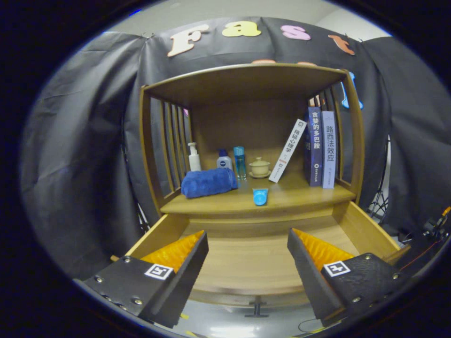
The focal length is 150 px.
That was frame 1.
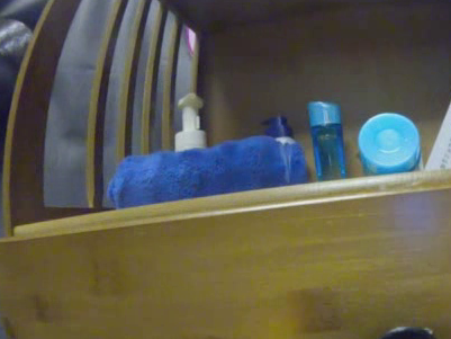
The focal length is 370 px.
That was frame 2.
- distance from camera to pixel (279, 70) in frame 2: 58.1 centimeters
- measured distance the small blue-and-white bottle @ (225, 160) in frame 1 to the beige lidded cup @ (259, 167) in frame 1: 14.9 centimeters
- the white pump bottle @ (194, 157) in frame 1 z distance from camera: 62.0 centimeters
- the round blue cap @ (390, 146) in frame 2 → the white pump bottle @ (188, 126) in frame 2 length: 37.8 centimeters
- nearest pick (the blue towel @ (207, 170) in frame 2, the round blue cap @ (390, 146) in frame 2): the round blue cap
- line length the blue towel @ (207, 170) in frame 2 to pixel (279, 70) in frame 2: 34.0 centimeters
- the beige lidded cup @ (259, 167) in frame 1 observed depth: 57.2 centimeters
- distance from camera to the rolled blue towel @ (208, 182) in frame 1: 46.5 centimeters
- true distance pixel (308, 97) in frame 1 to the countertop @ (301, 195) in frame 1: 49.8 centimeters
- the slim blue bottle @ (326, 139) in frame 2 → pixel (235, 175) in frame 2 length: 18.6 centimeters
